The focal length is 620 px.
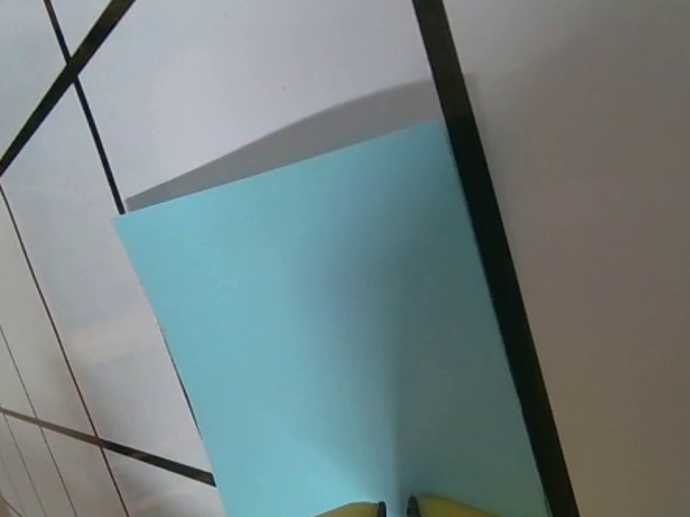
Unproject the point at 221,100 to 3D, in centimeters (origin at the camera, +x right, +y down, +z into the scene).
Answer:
(-1.9, -2.5, 10.0)

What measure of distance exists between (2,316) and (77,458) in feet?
0.253

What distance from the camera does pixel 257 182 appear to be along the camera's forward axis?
98 mm

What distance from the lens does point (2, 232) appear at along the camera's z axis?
0.783 ft

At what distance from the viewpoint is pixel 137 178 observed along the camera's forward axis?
132 millimetres

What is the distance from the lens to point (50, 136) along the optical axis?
165mm

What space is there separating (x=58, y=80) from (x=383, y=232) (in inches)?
4.23

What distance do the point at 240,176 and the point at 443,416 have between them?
0.165 feet

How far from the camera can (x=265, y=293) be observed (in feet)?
0.348

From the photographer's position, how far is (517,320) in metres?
0.067

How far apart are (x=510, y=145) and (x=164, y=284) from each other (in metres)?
0.095

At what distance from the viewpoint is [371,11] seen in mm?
71

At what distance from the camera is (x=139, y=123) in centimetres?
12.4

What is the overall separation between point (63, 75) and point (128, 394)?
8.9 cm

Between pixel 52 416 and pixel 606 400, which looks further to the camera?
pixel 52 416

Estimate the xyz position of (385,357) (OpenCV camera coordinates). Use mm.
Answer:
(6, 14, 86)

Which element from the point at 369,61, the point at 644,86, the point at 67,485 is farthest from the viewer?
the point at 67,485

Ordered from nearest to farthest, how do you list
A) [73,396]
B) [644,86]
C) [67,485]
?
[644,86]
[73,396]
[67,485]

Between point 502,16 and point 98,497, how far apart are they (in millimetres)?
261

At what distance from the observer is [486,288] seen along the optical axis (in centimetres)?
6.9

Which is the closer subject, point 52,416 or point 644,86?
point 644,86

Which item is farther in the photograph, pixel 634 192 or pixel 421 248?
pixel 421 248

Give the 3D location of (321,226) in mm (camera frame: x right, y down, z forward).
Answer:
(-3, -4, 89)
